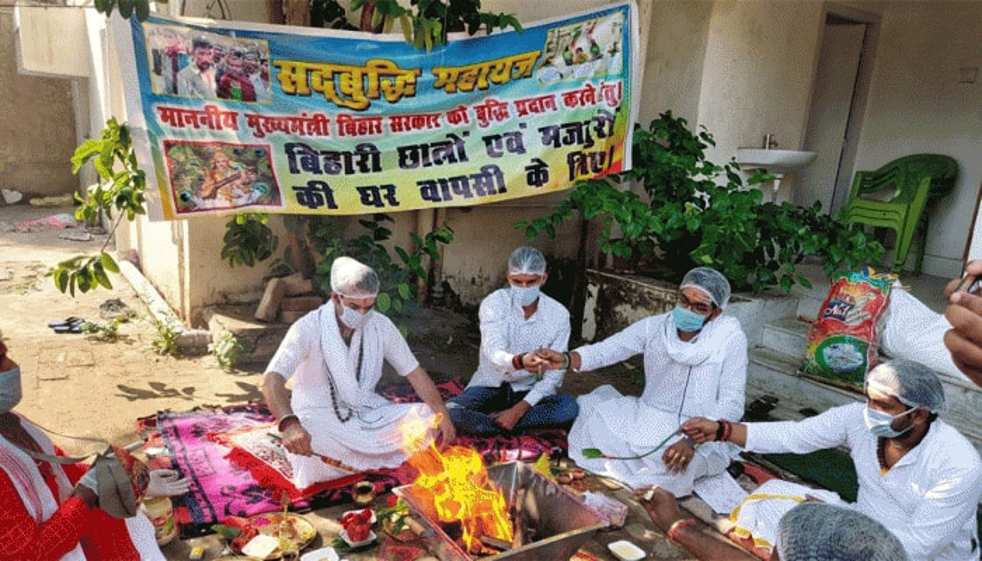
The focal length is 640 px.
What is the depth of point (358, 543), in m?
3.371
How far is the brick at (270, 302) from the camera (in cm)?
609.8
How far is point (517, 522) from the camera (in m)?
3.267
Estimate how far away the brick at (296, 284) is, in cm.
625.0
